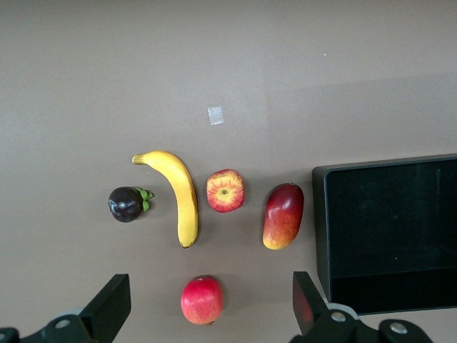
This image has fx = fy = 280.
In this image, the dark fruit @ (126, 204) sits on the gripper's left.
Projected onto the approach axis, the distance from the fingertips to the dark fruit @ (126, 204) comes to 30.0cm.
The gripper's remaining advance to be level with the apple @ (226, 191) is 28.8cm.
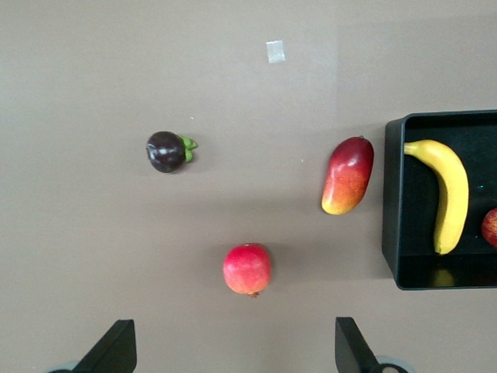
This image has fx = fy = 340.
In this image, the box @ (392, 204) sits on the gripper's right.
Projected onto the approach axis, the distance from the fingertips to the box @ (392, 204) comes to 32.7cm.
